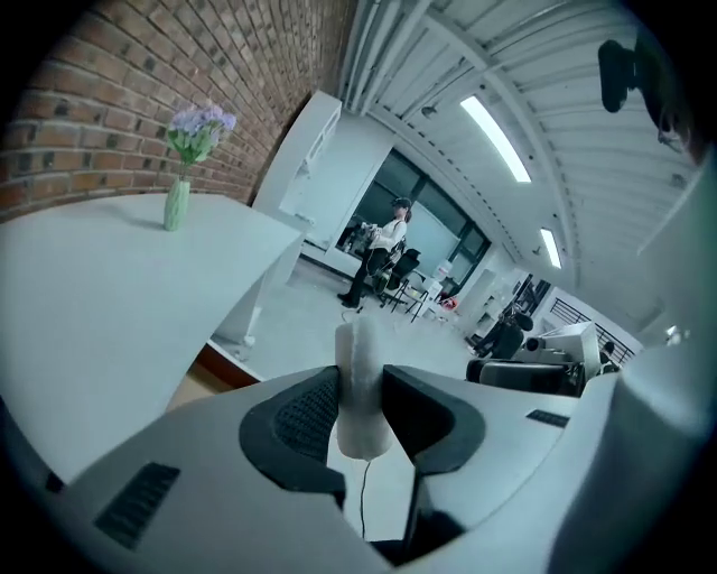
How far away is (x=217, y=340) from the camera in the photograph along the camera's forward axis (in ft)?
2.850

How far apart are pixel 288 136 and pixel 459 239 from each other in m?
4.308

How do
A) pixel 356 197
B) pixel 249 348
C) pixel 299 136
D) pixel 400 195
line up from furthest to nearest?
pixel 400 195
pixel 356 197
pixel 299 136
pixel 249 348

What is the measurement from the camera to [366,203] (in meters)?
3.258

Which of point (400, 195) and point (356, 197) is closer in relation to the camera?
point (356, 197)

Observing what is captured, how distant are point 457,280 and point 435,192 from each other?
251.0 centimetres

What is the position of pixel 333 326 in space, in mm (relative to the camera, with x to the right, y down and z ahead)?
(-278, 458, 1789)

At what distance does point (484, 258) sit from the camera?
410.9 centimetres

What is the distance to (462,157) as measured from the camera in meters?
2.362

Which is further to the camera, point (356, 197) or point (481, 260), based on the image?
point (481, 260)

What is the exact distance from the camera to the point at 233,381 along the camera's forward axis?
37.0 cm

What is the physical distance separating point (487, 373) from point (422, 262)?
13.884 ft

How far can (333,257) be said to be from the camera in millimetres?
3333

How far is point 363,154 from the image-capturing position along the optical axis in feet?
8.293

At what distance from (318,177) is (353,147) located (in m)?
0.805

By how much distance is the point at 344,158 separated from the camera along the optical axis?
2.496 meters

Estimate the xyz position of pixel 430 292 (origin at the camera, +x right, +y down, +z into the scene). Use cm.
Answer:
(156.7, 16.3, 353.0)
